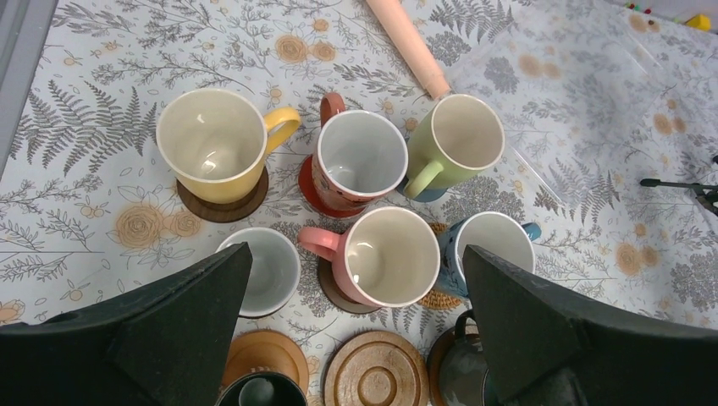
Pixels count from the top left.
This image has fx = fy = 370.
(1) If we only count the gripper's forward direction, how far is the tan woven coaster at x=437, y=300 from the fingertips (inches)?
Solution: 4 in.
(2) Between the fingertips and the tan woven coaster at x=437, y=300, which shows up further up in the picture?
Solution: The fingertips.
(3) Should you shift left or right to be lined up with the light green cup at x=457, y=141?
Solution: Right.
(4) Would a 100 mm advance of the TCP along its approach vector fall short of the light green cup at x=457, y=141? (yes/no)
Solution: Yes.
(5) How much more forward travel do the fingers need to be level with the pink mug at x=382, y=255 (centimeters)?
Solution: 13 cm.
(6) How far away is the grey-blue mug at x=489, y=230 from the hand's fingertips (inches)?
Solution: 9 in.
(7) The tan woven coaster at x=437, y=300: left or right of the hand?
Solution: Right.
